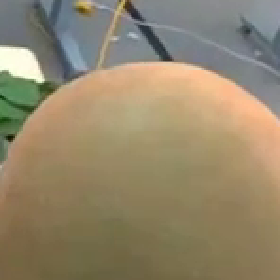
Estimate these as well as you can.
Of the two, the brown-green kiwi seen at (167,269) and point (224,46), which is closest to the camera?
The brown-green kiwi seen at (167,269), it seems.
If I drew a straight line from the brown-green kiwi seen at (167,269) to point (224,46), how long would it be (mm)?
~3150 millimeters
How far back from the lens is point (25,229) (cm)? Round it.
Somewhere near 8 centimeters.
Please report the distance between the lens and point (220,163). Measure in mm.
I'd say 76 millimeters.
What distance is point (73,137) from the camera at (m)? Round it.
I'd estimate 0.08 meters.
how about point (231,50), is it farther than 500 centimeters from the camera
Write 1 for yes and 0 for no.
0
